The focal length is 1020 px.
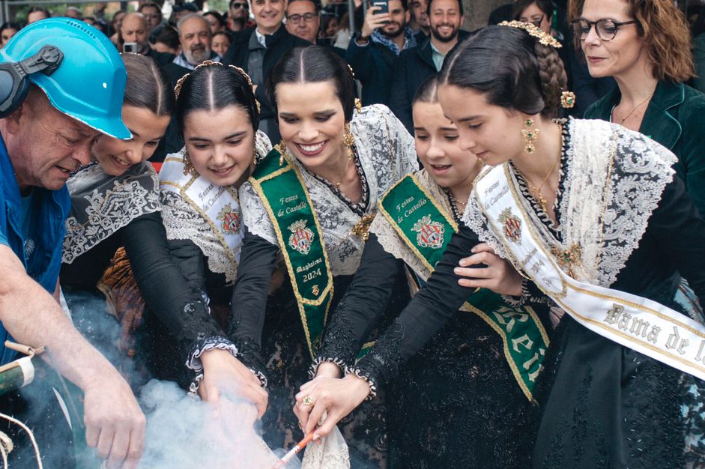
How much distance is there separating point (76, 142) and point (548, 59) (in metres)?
1.20

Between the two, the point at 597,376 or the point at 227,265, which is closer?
the point at 597,376

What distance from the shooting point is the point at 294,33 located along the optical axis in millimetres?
7622

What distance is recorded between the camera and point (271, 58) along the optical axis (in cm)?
731

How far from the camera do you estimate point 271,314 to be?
325cm

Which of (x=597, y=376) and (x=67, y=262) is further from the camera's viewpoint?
(x=67, y=262)

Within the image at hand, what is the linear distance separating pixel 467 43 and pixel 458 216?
69 cm

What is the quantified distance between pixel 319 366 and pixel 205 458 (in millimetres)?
428

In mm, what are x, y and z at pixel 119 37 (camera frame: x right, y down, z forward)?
(-2451, -2069, 10595)

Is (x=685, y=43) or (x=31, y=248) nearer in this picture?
(x=31, y=248)

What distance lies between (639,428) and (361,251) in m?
1.08

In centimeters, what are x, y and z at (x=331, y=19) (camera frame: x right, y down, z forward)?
(-22, -216, 1027)

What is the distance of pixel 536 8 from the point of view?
600cm

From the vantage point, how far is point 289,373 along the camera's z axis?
10.5ft

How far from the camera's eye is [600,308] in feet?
8.50

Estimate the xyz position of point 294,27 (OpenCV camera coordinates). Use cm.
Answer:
(-43, -155, 761)

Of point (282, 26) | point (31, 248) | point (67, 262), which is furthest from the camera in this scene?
point (282, 26)

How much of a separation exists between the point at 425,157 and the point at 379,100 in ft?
13.7

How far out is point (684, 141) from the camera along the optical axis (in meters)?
3.10

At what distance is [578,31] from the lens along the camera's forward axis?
12.8 ft

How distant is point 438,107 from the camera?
120 inches

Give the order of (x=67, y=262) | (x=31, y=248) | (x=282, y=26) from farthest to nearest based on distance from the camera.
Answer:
1. (x=282, y=26)
2. (x=67, y=262)
3. (x=31, y=248)

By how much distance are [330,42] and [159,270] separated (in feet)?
21.5
